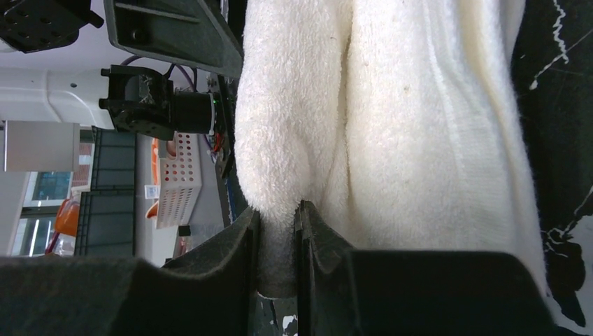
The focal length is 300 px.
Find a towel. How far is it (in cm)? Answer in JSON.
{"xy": [377, 129], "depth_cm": 13.5}
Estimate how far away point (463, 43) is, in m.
0.10
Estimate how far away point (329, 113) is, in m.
0.15
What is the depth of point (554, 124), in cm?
8.9
